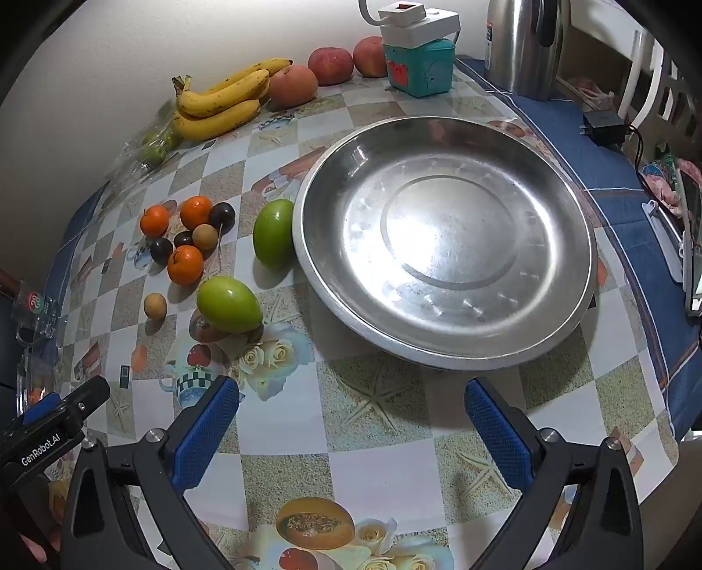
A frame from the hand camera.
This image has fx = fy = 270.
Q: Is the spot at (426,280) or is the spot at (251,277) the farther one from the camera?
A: the spot at (251,277)
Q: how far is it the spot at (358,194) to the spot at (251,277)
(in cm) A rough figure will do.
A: approx. 12 cm
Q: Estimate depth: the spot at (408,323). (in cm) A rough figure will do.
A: approx. 17 cm
